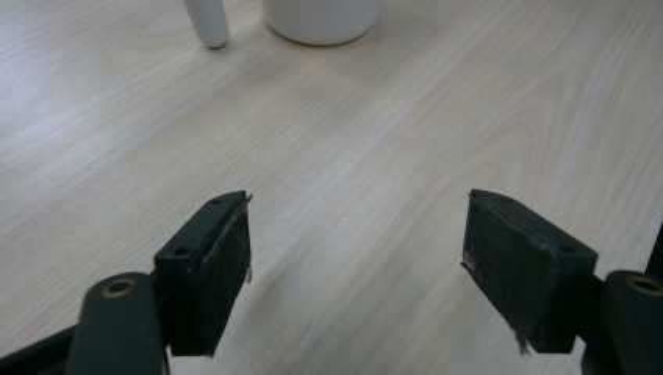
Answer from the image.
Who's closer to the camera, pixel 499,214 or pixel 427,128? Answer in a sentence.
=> In this photo, of pixel 499,214 and pixel 427,128, the one closer to the camera is pixel 499,214.
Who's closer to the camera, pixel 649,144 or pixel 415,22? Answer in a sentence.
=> In this photo, of pixel 649,144 and pixel 415,22, the one closer to the camera is pixel 649,144.
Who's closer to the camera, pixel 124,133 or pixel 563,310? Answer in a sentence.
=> In this photo, of pixel 124,133 and pixel 563,310, the one closer to the camera is pixel 563,310.
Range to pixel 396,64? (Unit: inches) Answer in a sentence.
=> Relative to the camera, pixel 396,64 sits at a depth of 7.3 in.
